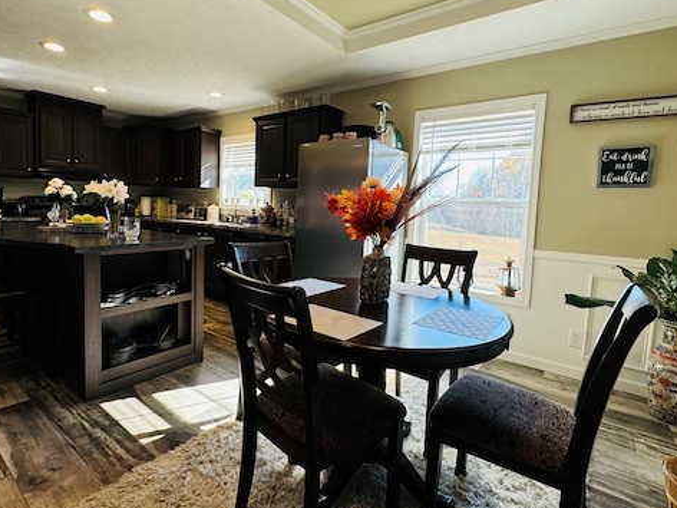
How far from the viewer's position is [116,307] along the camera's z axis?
2.20 meters

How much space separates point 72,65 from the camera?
3256 mm

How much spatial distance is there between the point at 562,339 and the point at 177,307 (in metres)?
2.92

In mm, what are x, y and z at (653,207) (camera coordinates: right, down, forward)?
(2086, -329, 2662)

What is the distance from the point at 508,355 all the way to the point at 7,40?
4.91 meters

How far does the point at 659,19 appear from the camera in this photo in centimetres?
249

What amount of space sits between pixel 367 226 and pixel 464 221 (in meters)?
2.07

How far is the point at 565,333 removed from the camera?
3003 mm

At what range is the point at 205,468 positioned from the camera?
1.69 meters

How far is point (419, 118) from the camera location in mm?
3473

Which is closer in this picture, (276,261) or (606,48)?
(276,261)

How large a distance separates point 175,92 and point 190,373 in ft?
11.0

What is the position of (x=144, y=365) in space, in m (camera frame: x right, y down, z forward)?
(-1.32, 0.74, 2.40)

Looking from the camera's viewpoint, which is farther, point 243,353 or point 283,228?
point 283,228

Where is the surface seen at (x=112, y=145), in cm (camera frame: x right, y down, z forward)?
(-343, -164, 513)

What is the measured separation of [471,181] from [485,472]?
227 cm

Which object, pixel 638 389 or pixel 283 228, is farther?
pixel 283 228

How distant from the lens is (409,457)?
1905 millimetres

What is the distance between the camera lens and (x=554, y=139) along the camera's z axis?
2926 mm

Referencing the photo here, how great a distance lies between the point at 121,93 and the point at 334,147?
9.96ft

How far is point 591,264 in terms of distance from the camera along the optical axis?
2.87 metres

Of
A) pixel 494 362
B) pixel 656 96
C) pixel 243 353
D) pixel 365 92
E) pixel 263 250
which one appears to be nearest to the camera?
pixel 243 353

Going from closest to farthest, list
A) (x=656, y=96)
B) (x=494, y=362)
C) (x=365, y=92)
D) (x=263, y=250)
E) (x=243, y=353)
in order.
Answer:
(x=243, y=353), (x=263, y=250), (x=656, y=96), (x=494, y=362), (x=365, y=92)
